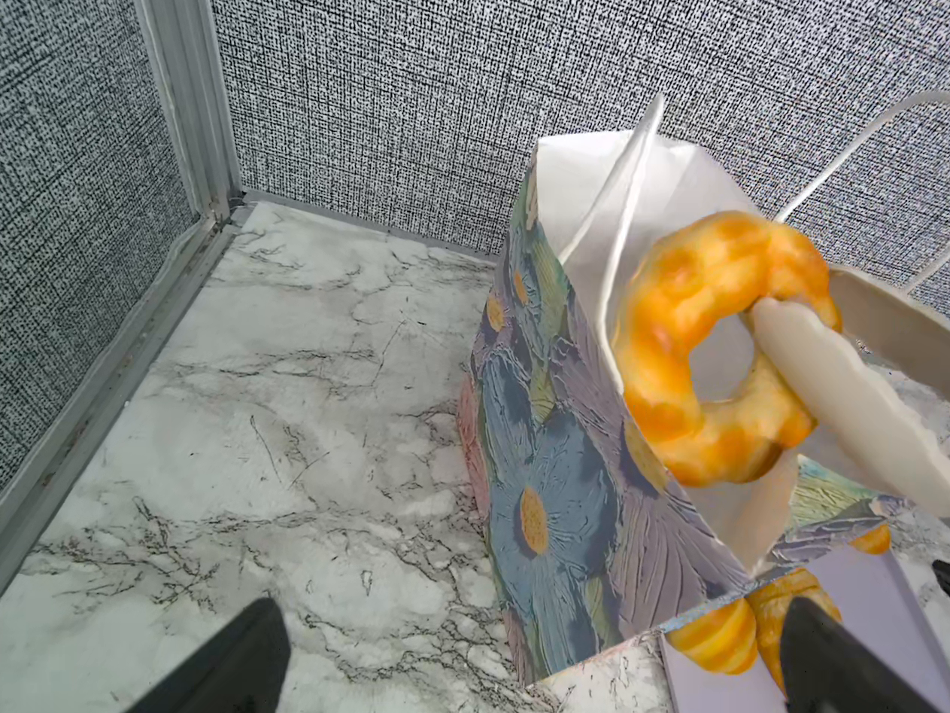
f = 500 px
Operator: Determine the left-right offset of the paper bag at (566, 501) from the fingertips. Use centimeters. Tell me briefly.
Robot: From here, 2.2 cm to the right.
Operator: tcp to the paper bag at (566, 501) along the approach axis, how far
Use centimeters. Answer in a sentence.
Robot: It's 13.9 cm.
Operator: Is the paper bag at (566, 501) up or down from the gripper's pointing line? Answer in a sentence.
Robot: The gripper should go down.
